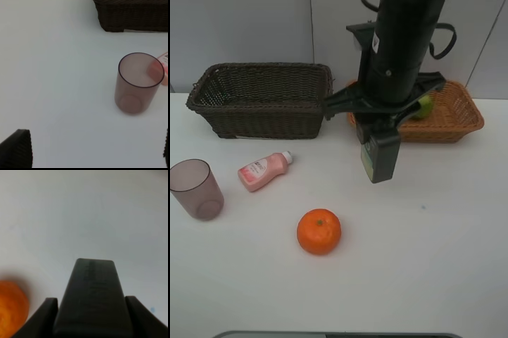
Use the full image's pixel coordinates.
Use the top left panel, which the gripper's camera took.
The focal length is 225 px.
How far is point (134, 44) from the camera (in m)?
0.503
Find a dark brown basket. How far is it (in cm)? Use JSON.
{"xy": [149, 15], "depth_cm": 47.9}
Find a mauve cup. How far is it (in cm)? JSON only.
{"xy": [139, 82], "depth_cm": 38.3}
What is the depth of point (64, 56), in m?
0.475
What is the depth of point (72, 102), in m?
0.406
